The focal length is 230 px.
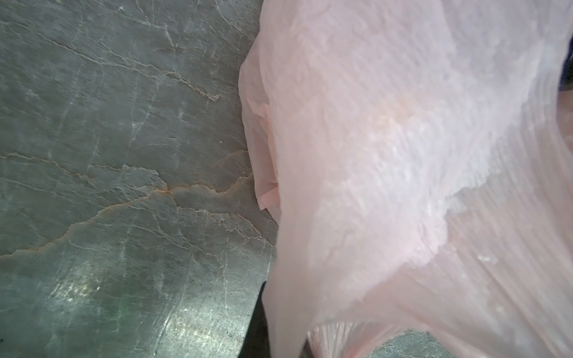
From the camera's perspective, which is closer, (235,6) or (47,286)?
(47,286)

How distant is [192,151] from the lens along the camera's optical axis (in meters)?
0.150

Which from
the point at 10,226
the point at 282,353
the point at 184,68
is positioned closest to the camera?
the point at 282,353

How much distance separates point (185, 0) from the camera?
153mm

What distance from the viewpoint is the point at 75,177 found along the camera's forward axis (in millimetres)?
123

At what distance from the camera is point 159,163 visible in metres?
0.141

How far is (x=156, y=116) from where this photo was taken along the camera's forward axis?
142 mm

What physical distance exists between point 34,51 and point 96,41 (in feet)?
0.097

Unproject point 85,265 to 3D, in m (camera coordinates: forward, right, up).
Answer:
(0.123, -0.109, -0.044)

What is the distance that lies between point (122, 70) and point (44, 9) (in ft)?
0.153

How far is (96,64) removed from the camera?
0.129m

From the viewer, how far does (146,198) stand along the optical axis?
13.7 centimetres

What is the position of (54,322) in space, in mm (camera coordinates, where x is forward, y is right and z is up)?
(117, -119, -68)

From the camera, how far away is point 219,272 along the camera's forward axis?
15.3 cm

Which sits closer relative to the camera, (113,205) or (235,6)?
(113,205)

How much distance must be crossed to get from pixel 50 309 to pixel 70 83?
0.113 meters

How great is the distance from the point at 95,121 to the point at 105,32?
5.2 cm
